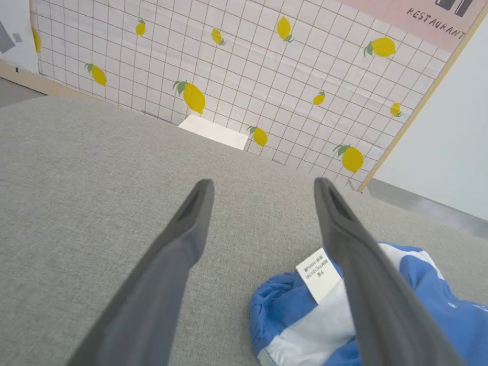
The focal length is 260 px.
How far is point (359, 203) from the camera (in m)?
0.386
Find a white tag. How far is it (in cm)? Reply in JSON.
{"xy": [316, 269], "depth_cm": 18.3}
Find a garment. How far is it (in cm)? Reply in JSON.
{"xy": [302, 331], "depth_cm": 17.2}
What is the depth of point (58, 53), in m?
0.854
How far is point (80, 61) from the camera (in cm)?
85.7
